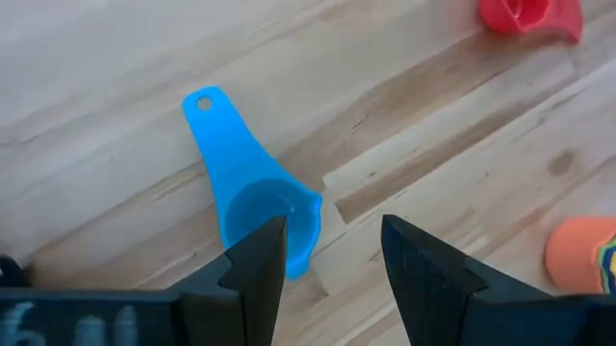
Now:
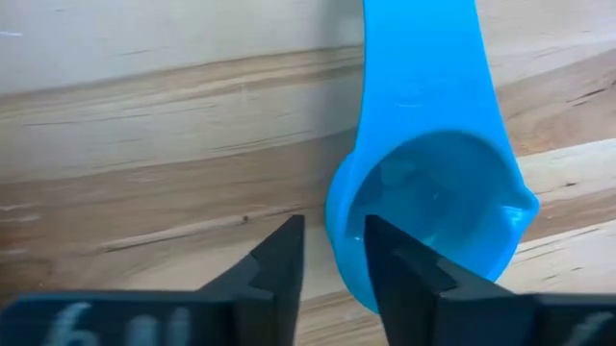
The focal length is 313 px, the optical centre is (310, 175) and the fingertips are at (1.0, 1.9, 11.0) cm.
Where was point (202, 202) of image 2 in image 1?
[170, 252]
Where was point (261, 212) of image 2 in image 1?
[200, 248]
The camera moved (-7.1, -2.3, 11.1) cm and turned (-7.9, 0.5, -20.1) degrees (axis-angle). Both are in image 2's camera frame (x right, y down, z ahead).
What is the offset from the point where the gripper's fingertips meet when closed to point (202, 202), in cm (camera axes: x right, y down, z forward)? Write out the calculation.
In image 1: (170, 252)
Lens distortion: small
Corrected for the turn = (170, 252) rotated by (7.9, -0.5, 20.1) degrees = (158, 156)
Shift in y = 156 - 202 = -46 px
Pixels from centre = 156 - 175 = -19 px
Depth = (focal length * move down - pixels from centre * move ahead) / shift = (313 * (-2.3) - (-19) * 11.1) / (-46) = (-719.9 - (-210.9)) / (-46) = -509 / (-46) = 11.1 cm
Right of the camera = (x - centre x) * depth / focal length = (202 - 310) * 11.1 / 313 = -3.8 cm
Down from the camera = (y - centre y) * depth / focal length = (202 - 175) * 11.1 / 313 = 1.0 cm
From the fingertips = (right, down, depth) - fingertips = (-3.8, 1.0, 11.1) - (1.0, 1.9, 11.0) = (-4.8, -0.9, 0.1) cm
Would the fingertips close on that exact spot? maybe
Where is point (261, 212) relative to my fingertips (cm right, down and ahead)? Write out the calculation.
In image 1: (200, 248)
Lens distortion: small
Corrected for the turn = (200, 248) rotated by (7.9, -0.5, 20.1) degrees = (188, 163)
Shift in x = 188 - 261 = -73 px
Pixels from centre = 188 - 310 = -122 px
Depth = (focal length * move right - pixels from centre * move ahead) / shift = (313 * (-7.1) - (-122) * 11.1) / (-73) = (-2222.3 - (-1354.2)) / (-73) = -868.1 / (-73) = 11.9 cm
Right of the camera = (x - centre x) * depth / focal length = (261 - 310) * 11.9 / 313 = -1.9 cm
Down from the camera = (y - centre y) * depth / focal length = (212 - 175) * 11.9 / 313 = 1.4 cm
From the fingertips = (right, down, depth) - fingertips = (-1.9, 1.4, 11.9) - (1.0, 1.9, 11.0) = (-2.9, -0.5, 0.9) cm
Would the fingertips close on that exact spot? maybe
